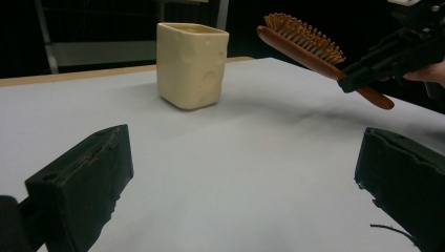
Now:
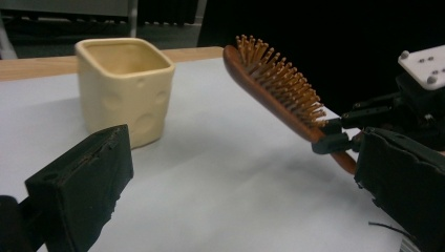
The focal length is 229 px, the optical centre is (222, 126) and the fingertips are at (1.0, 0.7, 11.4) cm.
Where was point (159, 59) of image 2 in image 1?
[215, 33]
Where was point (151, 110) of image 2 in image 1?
[214, 69]
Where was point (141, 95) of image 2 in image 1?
[207, 52]
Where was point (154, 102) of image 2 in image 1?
[216, 61]
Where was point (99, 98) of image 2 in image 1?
[177, 55]
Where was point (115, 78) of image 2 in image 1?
[191, 34]
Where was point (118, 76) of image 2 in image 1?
[192, 33]
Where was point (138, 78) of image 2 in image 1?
[206, 36]
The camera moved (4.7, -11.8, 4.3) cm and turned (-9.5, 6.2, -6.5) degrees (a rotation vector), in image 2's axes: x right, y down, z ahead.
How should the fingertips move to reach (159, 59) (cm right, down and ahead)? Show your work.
Same point in image 1: (215, 33)
Lens distortion: small
Corrected for the turn = (215, 33) rotated by (9.5, -6.2, 6.5) degrees = (202, -17)
Shift in y = -17 - 59 = -76 px
Pixels from centre = -17 - 126 = -143 px
Depth = (focal length * move down - pixels from centre * move ahead) / shift = (229 * (-11.8) - (-143) * 4.3) / (-76) = (-2702.2 - (-614.9)) / (-76) = -2087.3 / (-76) = 27.5 cm
Right of the camera ≈ -7.7 cm
Down from the camera ≈ -8.1 cm
From the fingertips = (right, down, depth) - fingertips = (-7.7, -8.1, 27.5) - (1.0, 0.7, 11.4) = (-8.7, -8.8, 16.1) cm
Between the fingers? no
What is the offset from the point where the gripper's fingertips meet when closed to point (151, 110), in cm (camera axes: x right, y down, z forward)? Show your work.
Same point in image 1: (214, 69)
Lens distortion: small
Corrected for the turn = (214, 69) rotated by (9.5, -6.2, 6.5) degrees = (197, 24)
Shift in y = 24 - 110 = -86 px
Pixels from centre = 24 - 126 = -102 px
Depth = (focal length * move down - pixels from centre * move ahead) / shift = (229 * (-11.8) - (-102) * 4.3) / (-86) = (-2702.2 - (-438.6)) / (-86) = -2263.6 / (-86) = 26.3 cm
Right of the camera = (x - centre x) * depth / focal length = (151 - 222) * 26.3 / 229 = -8.2 cm
Down from the camera = (y - centre y) * depth / focal length = (110 - 126) * 26.3 / 229 = -1.8 cm
From the fingertips = (right, down, depth) - fingertips = (-8.2, -1.8, 26.3) - (1.0, 0.7, 11.4) = (-9.2, -2.5, 14.9) cm
Between the fingers? no
